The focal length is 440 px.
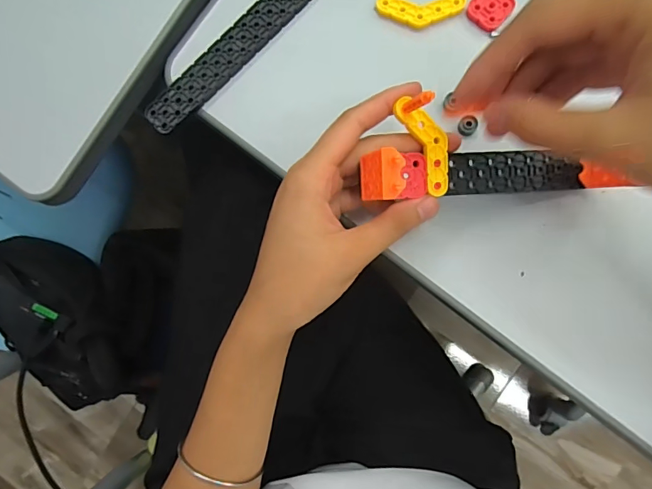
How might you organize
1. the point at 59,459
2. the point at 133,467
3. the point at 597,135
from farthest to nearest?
the point at 59,459 → the point at 133,467 → the point at 597,135

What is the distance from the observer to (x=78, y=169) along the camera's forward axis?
33.0 centimetres

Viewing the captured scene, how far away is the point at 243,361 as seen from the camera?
10.33 inches

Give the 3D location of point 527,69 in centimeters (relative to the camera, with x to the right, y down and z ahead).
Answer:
(9.4, -8.2, 21.4)

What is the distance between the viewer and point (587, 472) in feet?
2.775

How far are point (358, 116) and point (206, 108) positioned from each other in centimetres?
12.6

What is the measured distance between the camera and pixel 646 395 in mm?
281

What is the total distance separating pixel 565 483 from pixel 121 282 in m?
0.861

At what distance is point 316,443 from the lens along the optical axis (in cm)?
42.3

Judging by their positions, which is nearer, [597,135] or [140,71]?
[597,135]

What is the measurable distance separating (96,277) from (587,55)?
22.48 inches

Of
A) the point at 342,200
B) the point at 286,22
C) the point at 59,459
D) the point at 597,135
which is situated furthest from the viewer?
the point at 59,459

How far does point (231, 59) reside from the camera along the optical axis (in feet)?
1.042

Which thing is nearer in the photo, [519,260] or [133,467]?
[519,260]

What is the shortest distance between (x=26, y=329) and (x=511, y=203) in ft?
1.910

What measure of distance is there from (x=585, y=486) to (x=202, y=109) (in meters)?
0.965

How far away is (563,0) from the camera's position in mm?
170

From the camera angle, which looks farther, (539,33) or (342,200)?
(342,200)

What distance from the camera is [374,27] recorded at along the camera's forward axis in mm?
312

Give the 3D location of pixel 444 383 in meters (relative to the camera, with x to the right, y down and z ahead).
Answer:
(0.117, 0.139, 0.437)

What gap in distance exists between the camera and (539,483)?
2.728ft

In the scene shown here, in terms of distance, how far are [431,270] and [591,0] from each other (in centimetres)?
17.3

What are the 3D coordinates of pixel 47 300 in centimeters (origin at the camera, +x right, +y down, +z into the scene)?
(-35.2, 7.2, 55.0)
